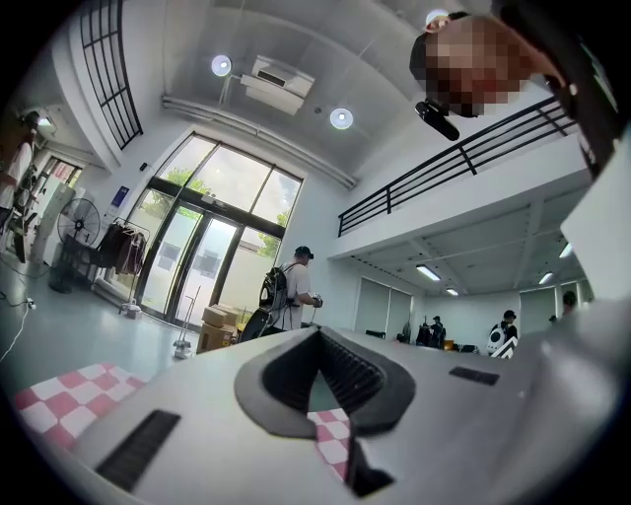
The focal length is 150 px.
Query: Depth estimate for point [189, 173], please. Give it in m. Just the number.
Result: 2.62
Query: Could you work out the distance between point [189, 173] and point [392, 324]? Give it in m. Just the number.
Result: 7.29
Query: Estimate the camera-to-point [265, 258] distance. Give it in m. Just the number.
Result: 3.17
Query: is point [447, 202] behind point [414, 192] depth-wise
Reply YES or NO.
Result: NO
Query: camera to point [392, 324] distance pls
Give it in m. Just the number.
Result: 4.44
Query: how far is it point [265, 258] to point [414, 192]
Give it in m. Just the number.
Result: 3.17
